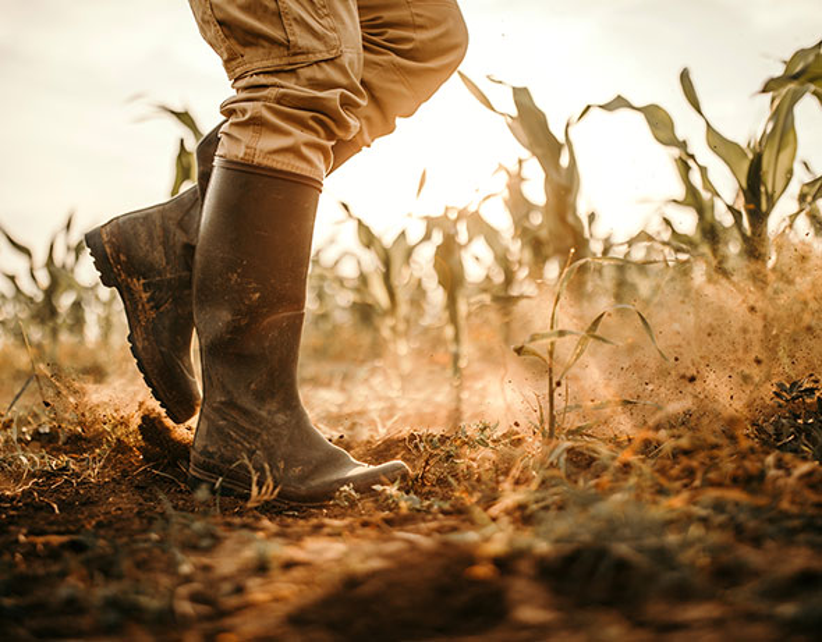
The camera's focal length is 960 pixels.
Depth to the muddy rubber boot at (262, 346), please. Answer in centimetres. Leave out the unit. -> 135.4
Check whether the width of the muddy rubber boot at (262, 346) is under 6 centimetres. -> no
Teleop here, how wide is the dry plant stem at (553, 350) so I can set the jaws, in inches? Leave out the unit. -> 0.4
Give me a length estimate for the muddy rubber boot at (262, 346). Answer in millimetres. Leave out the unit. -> 483
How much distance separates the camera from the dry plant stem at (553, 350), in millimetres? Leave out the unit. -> 1354
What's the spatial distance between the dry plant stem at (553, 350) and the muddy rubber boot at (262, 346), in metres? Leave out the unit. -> 0.412
